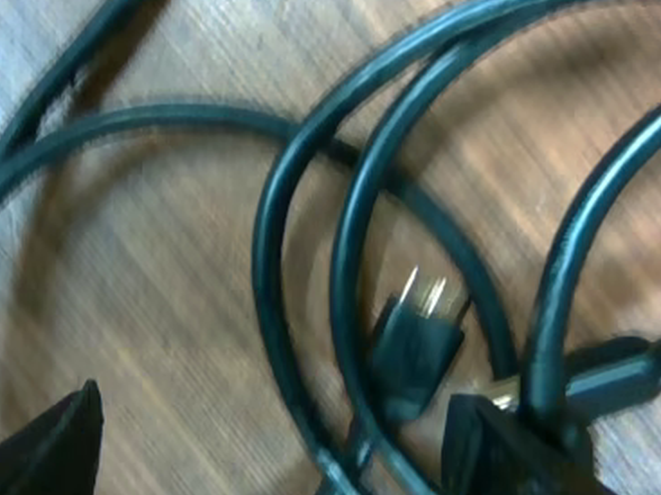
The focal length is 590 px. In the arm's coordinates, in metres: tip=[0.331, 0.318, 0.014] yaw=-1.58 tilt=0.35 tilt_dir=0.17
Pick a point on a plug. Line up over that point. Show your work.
Plug: pixel (416, 337)
Going straight down, the gripper lands at: (287, 374)
Offset right in the picture ≈ 0.025 m
Offset up in the picture ≈ 0.009 m
Picture right, in the arm's axes = (cos(yaw), sin(yaw)) = (cos(-1.58), sin(-1.58)) = (-0.009, -1.000)
Picture up, in the arm's axes = (-sin(yaw), cos(yaw)) = (1.000, -0.009)
Move = offset right × picture right + offset up × picture up = 0.025 × (-0.009, -1.000) + 0.009 × (1.000, -0.009) = (0.009, -0.025) m
Goal = tip + move = (0.331, 0.318) + (0.009, -0.025) = (0.340, 0.293) m
Length of the move = √(0.009² + (-0.025)²) = 0.027 m
Lined up to begin with (within 0.02 m)? 0.027 ≥ 0.02, so no
